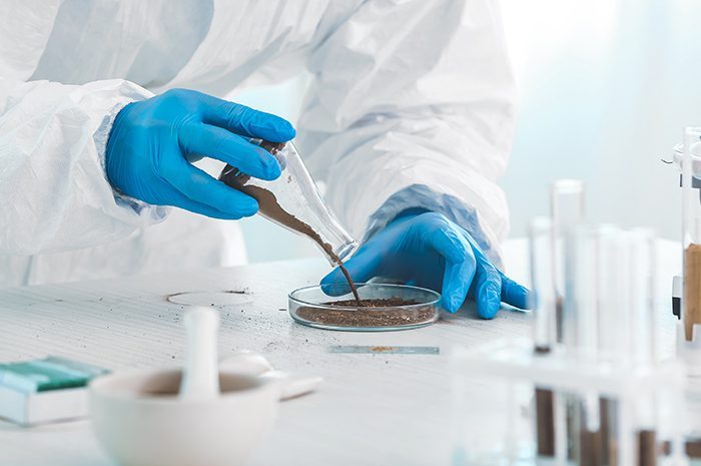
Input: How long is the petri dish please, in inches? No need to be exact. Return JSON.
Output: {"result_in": 4}
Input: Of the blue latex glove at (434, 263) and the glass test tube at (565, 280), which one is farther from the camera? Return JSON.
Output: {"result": "blue latex glove"}
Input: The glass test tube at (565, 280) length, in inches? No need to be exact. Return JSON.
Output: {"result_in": 5}
